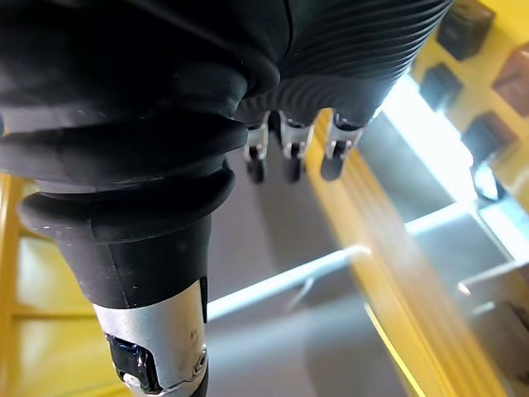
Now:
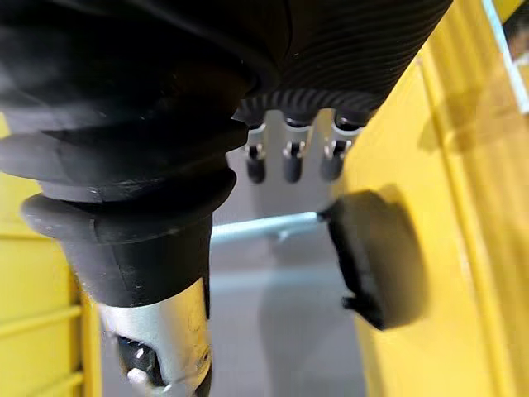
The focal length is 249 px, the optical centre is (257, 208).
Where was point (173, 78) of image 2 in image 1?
on the gripper
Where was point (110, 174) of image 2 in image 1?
on the gripper
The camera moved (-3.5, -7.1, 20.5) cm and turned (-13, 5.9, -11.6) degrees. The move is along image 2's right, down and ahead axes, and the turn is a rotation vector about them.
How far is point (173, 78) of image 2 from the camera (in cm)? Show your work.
In image 1: it moves with the camera, so can't triangulate
Estimated depth ~ 4.6 cm
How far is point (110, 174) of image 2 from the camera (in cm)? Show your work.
In image 1: it moves with the camera, so can't triangulate
Estimated depth ~ 4.9 cm
